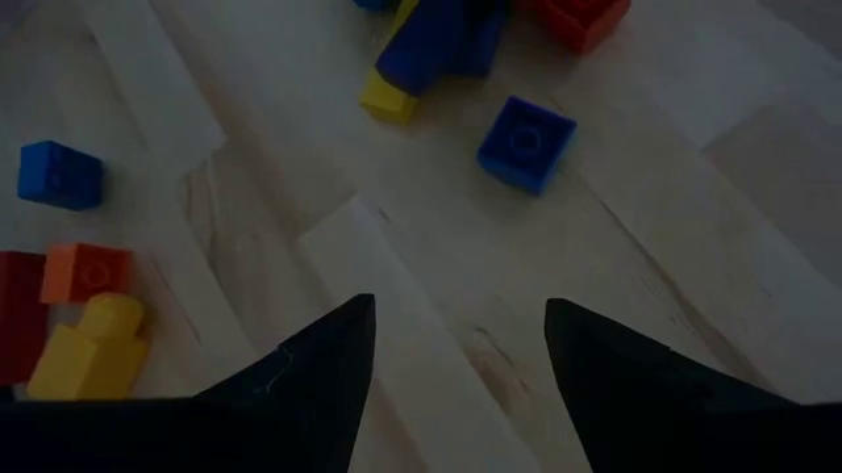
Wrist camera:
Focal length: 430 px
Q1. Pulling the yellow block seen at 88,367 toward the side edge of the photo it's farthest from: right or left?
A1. right

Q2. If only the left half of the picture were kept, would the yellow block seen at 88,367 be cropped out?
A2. no

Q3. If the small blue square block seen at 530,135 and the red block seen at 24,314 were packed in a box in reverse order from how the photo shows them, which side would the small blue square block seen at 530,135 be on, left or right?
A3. left

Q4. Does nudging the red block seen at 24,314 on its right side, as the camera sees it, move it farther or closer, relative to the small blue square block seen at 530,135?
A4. farther

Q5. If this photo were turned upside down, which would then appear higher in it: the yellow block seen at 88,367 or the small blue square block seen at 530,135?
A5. the yellow block

